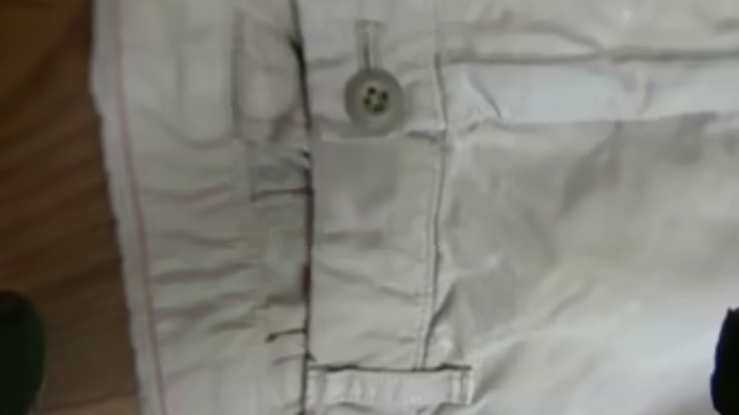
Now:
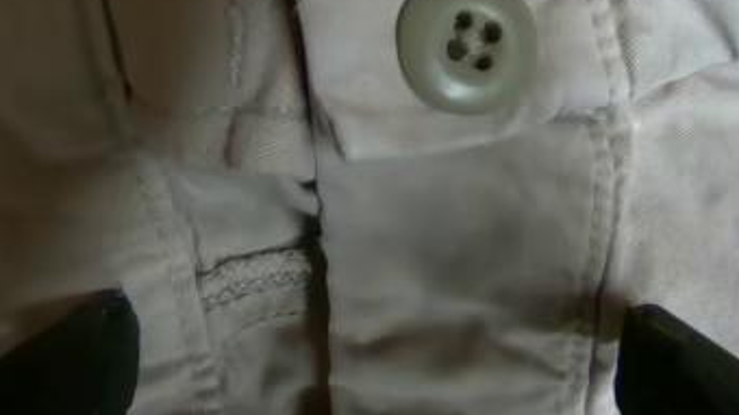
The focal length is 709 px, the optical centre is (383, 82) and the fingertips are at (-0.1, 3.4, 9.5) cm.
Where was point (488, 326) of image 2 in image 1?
[385, 233]
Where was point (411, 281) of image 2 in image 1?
[350, 205]
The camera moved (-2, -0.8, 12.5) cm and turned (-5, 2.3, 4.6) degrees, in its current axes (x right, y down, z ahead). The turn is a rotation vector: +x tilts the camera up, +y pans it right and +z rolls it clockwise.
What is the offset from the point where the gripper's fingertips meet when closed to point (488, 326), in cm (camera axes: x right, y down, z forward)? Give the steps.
In image 1: (385, 233)
Lens distortion: small
With the camera's turn undone = (385, 233) rotated by (5, -2.3, -4.6) degrees = (366, 170)
Disparity in y = 170 - 326 = -156 px
Pixels from centre = 170 - 82 = 88 px
Depth = (focal length * move down - pixels from centre * move ahead) / disparity = (709 * (-0.8) - 88 * 12.5) / (-156) = (-567.2 - 1100) / (-156) = -1667.2 / (-156) = 10.7 cm
Right of the camera = (x - centre x) * depth / focal length = (488 - 383) * 10.7 / 709 = 1.6 cm
Down from the camera = (y - centre y) * depth / focal length = (326 - 82) * 10.7 / 709 = 3.7 cm
From the fingertips = (right, down, depth) - fingertips = (1.6, 3.7, 10.7) - (-0.1, 3.4, 9.5) = (1.7, 0.3, 1.2) cm
If I closed now, would that point be between the fingertips? maybe
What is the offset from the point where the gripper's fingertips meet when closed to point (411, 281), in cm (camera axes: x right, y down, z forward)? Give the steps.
In image 1: (350, 205)
Lens distortion: small
With the camera's turn undone = (350, 205) rotated by (5, -2.3, -4.6) degrees = (329, 146)
Disparity in y = 146 - 281 = -135 px
Pixels from centre = 146 - 82 = 64 px
Depth = (focal length * move down - pixels from centre * move ahead) / disparity = (709 * (-0.8) - 64 * 12.5) / (-135) = (-567.2 - 800) / (-135) = -1367.2 / (-135) = 10.1 cm
Right of the camera = (x - centre x) * depth / focal length = (411 - 383) * 10.1 / 709 = 0.4 cm
Down from the camera = (y - centre y) * depth / focal length = (281 - 82) * 10.1 / 709 = 2.8 cm
From the fingertips = (right, down, depth) - fingertips = (0.4, 2.8, 10.1) - (-0.1, 3.4, 9.5) = (0.5, -0.6, 0.6) cm
If I closed now, would that point be between the fingertips? maybe
